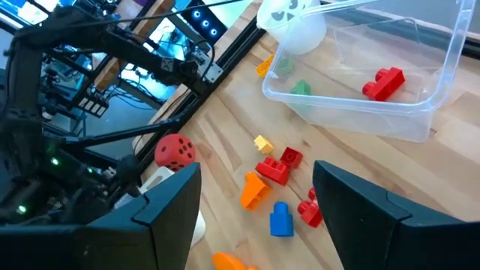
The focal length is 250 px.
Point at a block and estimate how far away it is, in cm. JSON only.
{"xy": [280, 217], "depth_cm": 43.3}
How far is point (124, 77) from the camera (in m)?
1.723
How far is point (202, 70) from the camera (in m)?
0.757
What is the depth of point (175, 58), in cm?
67.9
